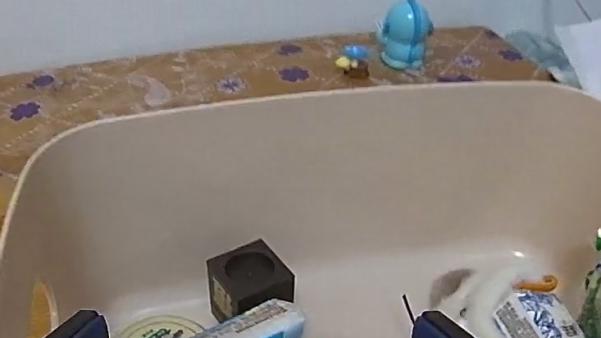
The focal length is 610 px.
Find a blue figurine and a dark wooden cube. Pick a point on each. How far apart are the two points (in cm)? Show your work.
Blue figurine: pixel (403, 36), depth ≈ 56.3 cm
Dark wooden cube: pixel (249, 278), depth ≈ 29.6 cm
Gap across the image ≈ 23.1 cm
Depth gap = 56.3 − 29.6 = 26.7 cm
Straight-line distance = √(gap across the image² + depth gap²) = √(23.1² + 26.7²) = 35.3 cm
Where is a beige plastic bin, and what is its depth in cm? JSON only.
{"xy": [428, 147], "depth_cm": 31.6}
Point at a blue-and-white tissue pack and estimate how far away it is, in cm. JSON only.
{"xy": [543, 331], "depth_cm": 24.0}
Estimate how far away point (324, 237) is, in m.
0.333
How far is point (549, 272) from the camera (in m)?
0.341
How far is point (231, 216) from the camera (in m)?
0.312
